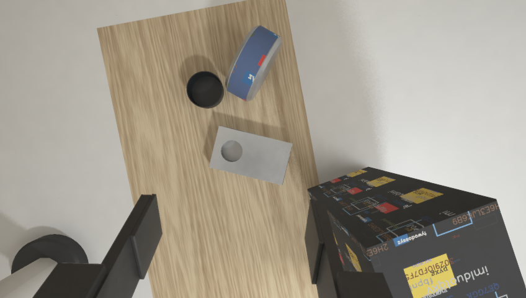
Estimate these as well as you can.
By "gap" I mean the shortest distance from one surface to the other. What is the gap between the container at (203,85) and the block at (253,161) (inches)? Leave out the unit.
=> 1.0
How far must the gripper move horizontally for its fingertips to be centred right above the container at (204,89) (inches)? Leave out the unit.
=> 4.4
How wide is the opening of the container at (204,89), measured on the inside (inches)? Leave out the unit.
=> 1.7
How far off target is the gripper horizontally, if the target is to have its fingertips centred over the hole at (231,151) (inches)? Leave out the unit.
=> 1.2
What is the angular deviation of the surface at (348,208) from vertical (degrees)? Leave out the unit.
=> 0
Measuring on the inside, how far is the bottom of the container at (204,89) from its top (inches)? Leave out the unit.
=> 0.9
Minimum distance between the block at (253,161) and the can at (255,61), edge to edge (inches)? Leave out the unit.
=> 1.5
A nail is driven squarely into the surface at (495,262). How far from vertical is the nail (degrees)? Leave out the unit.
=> 0
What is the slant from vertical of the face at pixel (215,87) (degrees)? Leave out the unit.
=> 90
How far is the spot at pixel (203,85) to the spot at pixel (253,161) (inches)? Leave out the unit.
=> 4.8
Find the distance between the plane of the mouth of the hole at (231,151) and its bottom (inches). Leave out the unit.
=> 0.9
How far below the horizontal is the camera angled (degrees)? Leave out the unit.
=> 88
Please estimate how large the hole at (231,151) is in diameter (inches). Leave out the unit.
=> 1.1
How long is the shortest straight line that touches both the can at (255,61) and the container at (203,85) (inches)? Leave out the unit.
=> 0.3
